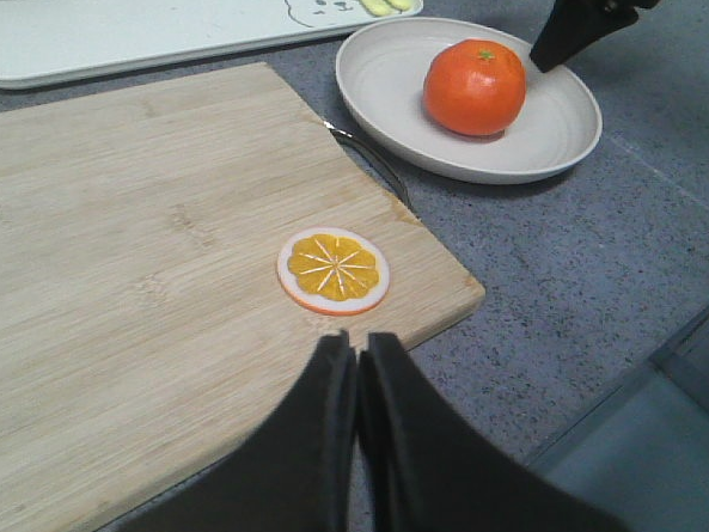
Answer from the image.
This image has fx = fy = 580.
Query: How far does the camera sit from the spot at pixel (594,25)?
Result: 42.9 cm
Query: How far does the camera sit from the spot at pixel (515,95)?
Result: 40.5 cm
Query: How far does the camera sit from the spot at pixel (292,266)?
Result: 29.9 cm
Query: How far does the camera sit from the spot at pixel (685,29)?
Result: 63.1 cm
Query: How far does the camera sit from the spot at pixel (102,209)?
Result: 30.8 cm
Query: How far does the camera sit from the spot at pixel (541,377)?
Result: 30.3 cm
